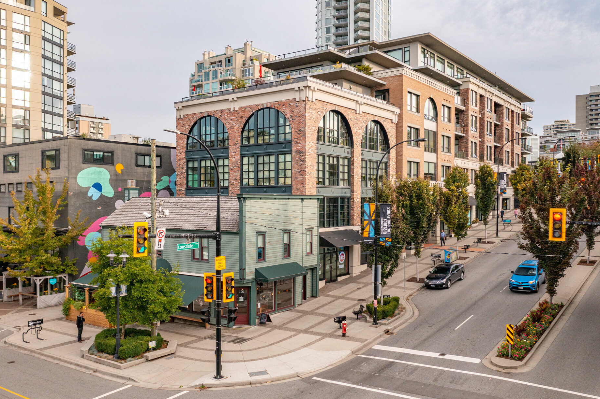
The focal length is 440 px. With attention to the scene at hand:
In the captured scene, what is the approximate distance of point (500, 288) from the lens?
32653 millimetres

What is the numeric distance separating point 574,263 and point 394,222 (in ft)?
66.5

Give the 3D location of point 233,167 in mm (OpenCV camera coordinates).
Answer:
(-6286, -3032, 41450)

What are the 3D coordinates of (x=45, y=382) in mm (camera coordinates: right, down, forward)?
(-10655, 7658, 18282)

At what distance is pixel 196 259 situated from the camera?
92.5ft

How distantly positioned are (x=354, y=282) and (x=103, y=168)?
82.7 feet

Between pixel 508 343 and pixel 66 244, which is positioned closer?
pixel 508 343

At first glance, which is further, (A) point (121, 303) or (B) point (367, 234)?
(B) point (367, 234)

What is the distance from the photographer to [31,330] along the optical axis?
87.1ft

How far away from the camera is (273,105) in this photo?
38488mm

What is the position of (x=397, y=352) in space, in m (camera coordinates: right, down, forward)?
(4.73, 7.45, 21.45)

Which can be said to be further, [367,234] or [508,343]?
[367,234]

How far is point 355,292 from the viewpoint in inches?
1361

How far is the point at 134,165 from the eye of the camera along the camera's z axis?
141 feet

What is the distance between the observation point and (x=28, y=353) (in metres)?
22.6

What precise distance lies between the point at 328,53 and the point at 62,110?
51371 millimetres

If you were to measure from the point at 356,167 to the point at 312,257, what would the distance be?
12275 mm

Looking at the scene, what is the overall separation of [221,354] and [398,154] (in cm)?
3261

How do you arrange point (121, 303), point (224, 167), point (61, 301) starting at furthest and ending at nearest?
1. point (224, 167)
2. point (61, 301)
3. point (121, 303)

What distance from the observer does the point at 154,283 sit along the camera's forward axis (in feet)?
70.3

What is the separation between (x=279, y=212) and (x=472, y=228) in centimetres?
4083

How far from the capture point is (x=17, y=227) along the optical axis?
3464cm

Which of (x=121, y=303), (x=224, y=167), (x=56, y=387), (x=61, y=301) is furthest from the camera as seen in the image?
(x=224, y=167)
